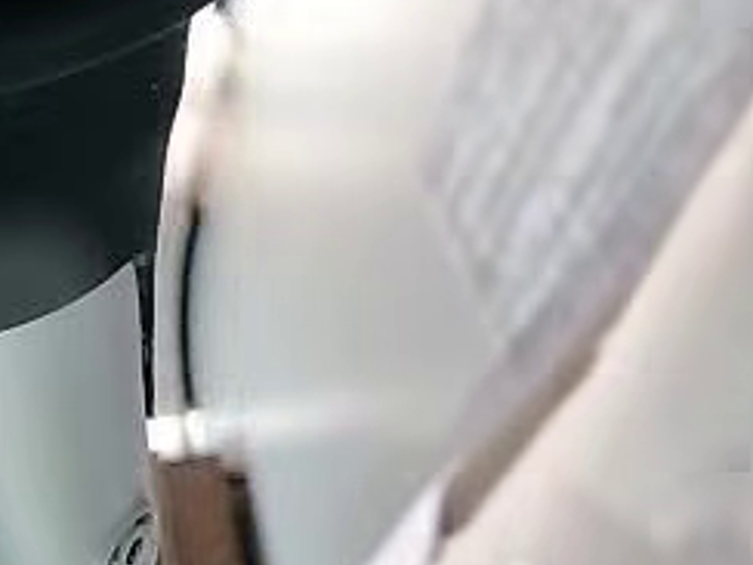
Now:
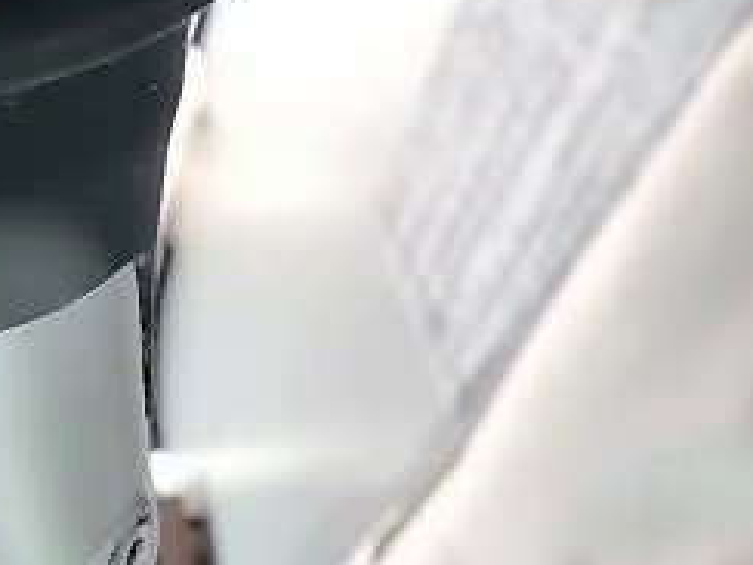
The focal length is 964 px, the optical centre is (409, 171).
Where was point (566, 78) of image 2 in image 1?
[623, 27]
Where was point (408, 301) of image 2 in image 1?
[455, 255]
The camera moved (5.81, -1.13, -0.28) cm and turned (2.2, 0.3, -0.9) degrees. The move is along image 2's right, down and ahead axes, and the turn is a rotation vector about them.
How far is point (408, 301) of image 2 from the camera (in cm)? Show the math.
Match in image 1: (455, 255)
Lens distortion: small
With the camera's turn undone = (455, 255) rotated by (-2.2, -0.3, 0.9) degrees = (448, 293)
Parallax in x = 448 - 408 = 40 px
Pixels from centre = 448 - 409 = 39 px
Depth = (focal length * move right - pixels from centre * move ahead) / parallax = (964 * 5.81 - 39 * (-0.28)) / 40 = (5600.84 - (-10.92)) / 40 = 5611.76 / 40 = 140.3 cm
